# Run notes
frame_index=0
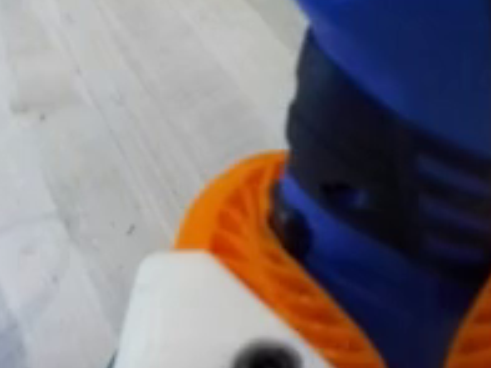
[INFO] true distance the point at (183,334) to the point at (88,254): 42.7cm
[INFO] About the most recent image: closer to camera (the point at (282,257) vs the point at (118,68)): the point at (282,257)
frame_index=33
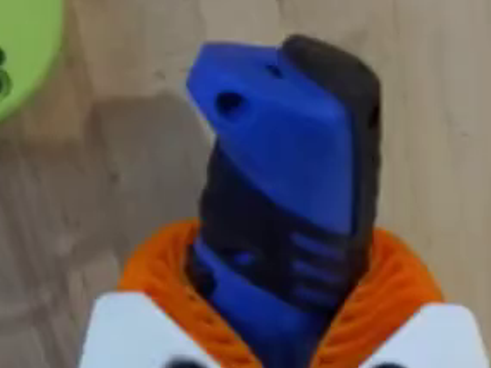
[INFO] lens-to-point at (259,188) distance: 15.3cm
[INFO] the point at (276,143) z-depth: 14.6cm
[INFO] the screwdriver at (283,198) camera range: 15.3cm
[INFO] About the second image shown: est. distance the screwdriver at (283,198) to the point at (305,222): 0.9cm
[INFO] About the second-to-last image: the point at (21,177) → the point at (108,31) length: 14.1cm
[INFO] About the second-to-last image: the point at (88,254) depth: 55.6cm
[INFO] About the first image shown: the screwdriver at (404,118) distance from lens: 14.9cm
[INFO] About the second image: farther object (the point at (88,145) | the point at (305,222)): the point at (88,145)
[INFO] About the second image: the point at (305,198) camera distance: 15.2cm
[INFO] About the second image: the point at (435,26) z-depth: 32.0cm
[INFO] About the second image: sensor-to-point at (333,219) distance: 15.5cm
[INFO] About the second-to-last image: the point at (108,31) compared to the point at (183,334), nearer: the point at (183,334)
